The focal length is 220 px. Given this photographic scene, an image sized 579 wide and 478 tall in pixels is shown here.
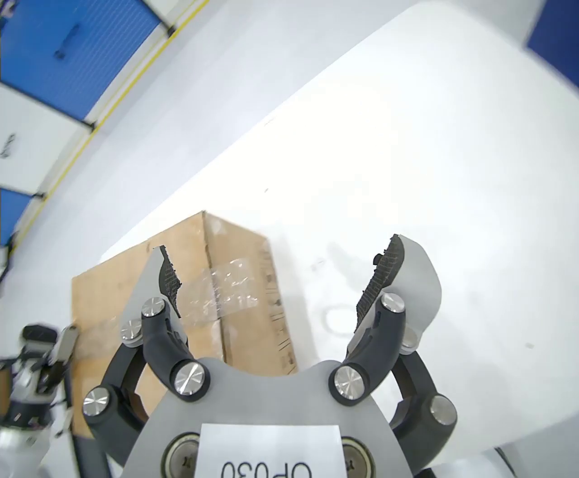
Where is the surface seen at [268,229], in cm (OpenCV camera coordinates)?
(-1.7, -0.5, 39.0)

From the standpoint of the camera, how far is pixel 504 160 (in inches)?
10.04

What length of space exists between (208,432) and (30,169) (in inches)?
157.39

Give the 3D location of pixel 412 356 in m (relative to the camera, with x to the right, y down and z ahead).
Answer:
(0.049, 0.045, 0.075)

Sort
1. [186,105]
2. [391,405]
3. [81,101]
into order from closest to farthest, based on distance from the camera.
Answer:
[391,405] < [186,105] < [81,101]

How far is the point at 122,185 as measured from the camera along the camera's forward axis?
188.5 cm

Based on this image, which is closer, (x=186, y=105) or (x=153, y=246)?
(x=153, y=246)

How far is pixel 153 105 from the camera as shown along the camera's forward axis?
1914mm

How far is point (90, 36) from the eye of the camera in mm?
1849

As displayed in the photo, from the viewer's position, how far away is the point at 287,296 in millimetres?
351

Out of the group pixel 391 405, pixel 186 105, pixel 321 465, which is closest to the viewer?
pixel 321 465

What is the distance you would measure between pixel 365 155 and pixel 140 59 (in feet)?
9.685

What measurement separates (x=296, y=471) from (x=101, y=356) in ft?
1.154

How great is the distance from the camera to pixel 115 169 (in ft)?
6.553

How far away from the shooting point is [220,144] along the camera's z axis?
56.18 inches

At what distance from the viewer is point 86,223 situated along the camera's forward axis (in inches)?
81.31

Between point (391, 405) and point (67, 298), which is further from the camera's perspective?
point (67, 298)

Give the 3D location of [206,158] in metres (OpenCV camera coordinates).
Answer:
(-0.470, -0.490, 1.461)

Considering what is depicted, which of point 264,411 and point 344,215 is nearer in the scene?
point 264,411

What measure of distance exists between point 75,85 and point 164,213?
110.59 inches

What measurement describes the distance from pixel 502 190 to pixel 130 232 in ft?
2.414

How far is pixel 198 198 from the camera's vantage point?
0.481 meters

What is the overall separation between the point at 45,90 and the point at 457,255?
3409 mm
